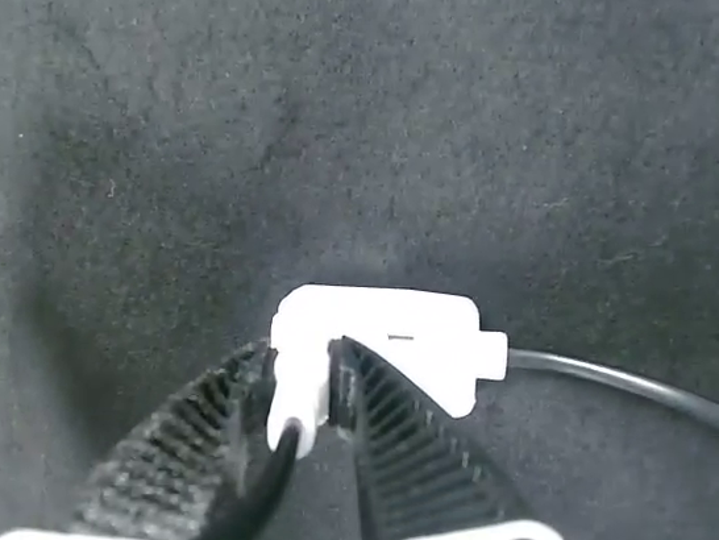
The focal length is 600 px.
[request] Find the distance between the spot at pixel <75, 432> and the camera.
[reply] From where the picture was taken, the spot at pixel <75, 432> is about 0.188 meters away.
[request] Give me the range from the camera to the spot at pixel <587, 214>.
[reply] In this image, the depth of the spot at pixel <587, 214> is roughly 0.149 meters.
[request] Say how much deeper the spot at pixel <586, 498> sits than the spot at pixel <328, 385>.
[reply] The range offset of the spot at pixel <586, 498> beyond the spot at pixel <328, 385> is 0.029 meters.
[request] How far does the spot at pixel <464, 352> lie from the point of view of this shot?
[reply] The spot at pixel <464, 352> sits 0.143 meters from the camera.
